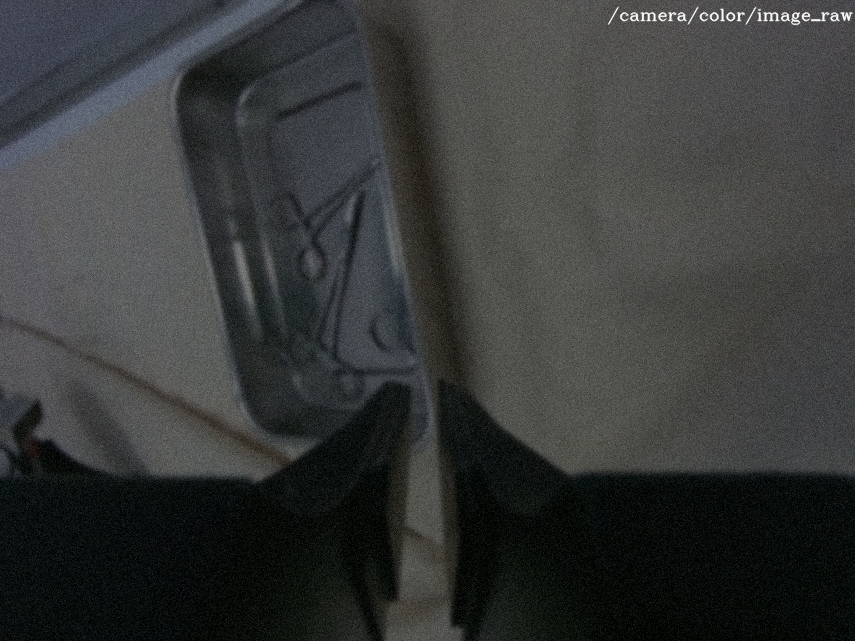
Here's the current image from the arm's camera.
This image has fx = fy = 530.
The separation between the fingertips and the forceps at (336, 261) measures 19.3 cm.
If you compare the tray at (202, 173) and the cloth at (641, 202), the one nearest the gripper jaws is the cloth.
